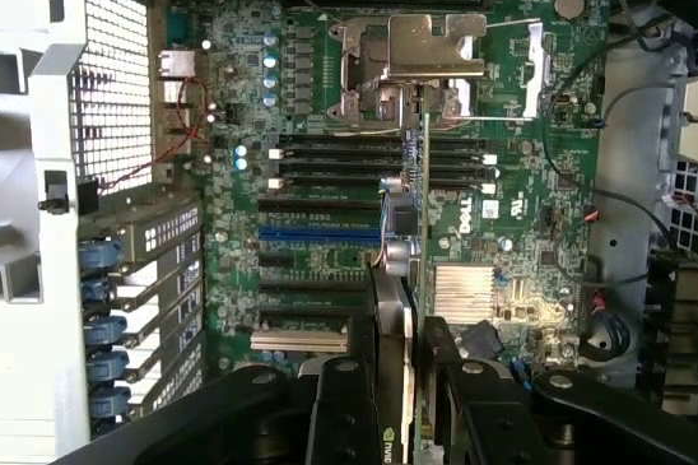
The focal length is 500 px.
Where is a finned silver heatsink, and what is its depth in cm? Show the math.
Location: (464, 286)
Edge pixels: (435, 292), (494, 295)
Apparent span = sqrt((494 - 435)^2 + (295 - 292)^2) = 59 px
True span: about 4.3 cm
Distance from the camera = focal length * true span / apparent span = 500 * 4.3 / 59 = 36.4 cm
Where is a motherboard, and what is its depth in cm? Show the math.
Location: (358, 186)
Edge pixels: (192, 155), (596, 155)
Apparent span = 596 - 192 = 404 px
True span: about 28.8 cm
Distance from the camera = focal length * true span / apparent span = 500 * 28.8 / 404 = 35.6 cm
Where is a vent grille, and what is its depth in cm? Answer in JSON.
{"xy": [110, 97], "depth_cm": 26.8}
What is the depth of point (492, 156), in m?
0.339
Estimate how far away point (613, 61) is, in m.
0.355
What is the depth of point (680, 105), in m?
0.272
